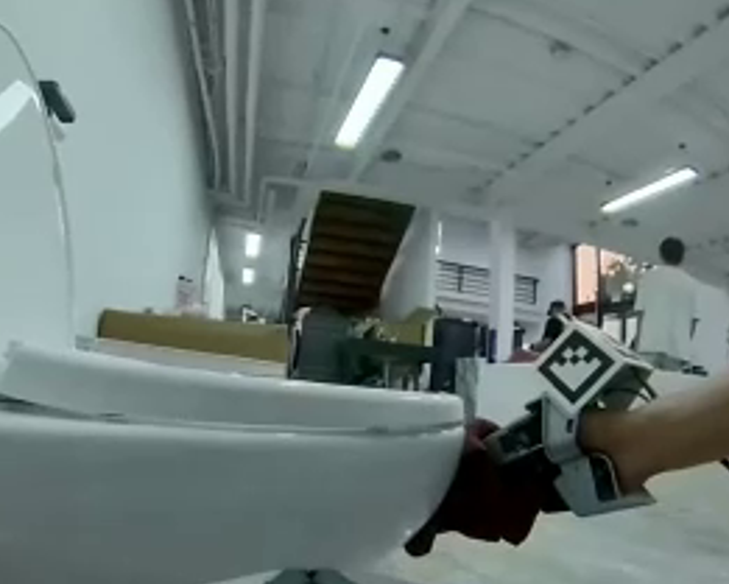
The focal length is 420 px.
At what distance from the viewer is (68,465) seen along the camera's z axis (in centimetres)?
20.5

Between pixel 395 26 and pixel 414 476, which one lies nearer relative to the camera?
pixel 414 476

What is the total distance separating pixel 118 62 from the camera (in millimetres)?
1490

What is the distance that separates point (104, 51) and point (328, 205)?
403.3 centimetres

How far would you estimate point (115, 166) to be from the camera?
1.639 m

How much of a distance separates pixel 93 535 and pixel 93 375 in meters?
0.107

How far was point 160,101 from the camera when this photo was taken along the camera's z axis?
2238 mm

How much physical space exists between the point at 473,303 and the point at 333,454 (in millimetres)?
4817

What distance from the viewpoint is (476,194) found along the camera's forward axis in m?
5.157

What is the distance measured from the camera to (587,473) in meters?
0.324

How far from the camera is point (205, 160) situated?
13.901ft

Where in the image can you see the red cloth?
(490, 487)

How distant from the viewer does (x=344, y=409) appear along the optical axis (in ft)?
0.933

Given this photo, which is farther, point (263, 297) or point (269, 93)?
point (263, 297)

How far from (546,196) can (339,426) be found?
538.3cm

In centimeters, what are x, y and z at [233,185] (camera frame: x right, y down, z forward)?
(-147.2, -124.9, 470.5)

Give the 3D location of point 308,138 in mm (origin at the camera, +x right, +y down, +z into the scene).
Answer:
(-555, -1617, 4363)

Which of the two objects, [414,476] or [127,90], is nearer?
[414,476]
